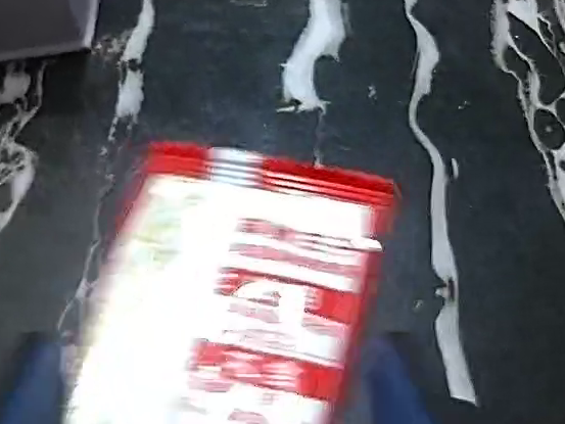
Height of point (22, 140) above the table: 0 centimeters
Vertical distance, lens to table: 13 centimeters
